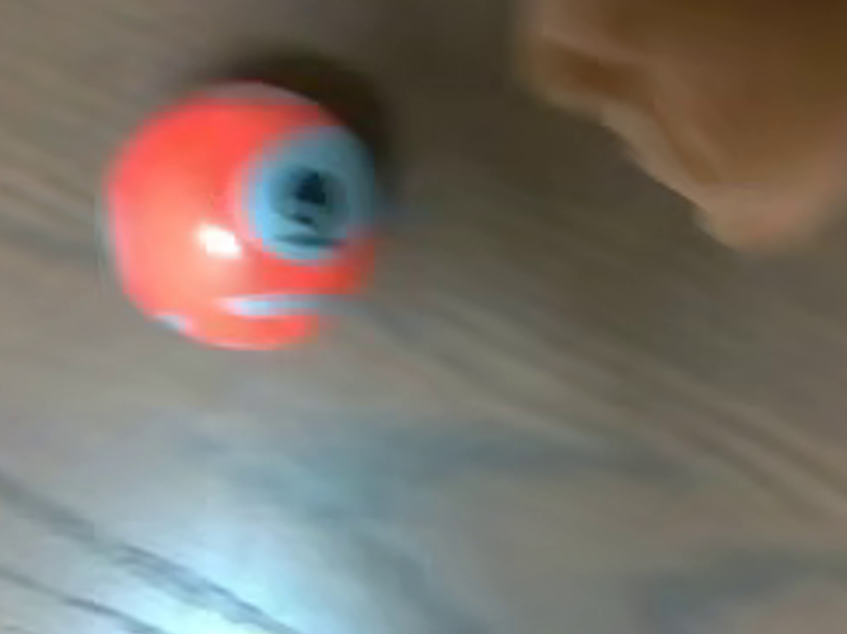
**Question:** Give me the width of the round red-and-blue toy at (239, 187), please.
a. 2 inches
b. 4 inches
c. 7 inches
d. 1 inch
**Answer:** a

